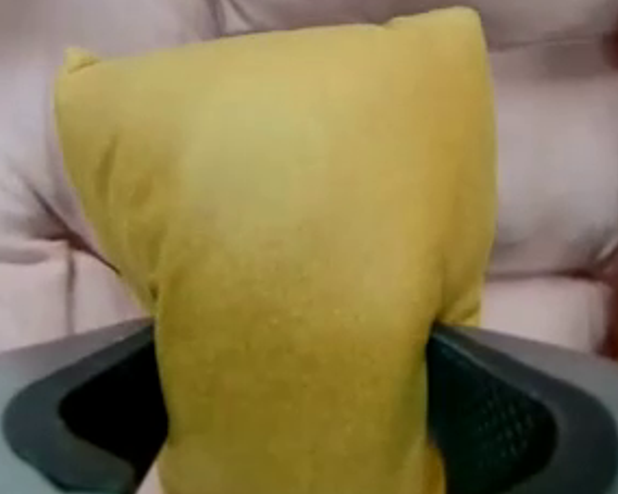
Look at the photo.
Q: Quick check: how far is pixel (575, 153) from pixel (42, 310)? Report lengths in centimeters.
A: 29.1 centimeters.
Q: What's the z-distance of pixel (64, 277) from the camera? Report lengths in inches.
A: 6.1 inches.
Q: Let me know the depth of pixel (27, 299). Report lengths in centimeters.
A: 14.4 centimeters.
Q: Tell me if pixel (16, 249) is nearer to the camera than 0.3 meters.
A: Yes.
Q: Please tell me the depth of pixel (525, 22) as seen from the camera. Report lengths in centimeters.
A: 12.0 centimeters.
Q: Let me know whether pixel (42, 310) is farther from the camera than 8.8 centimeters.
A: Yes.
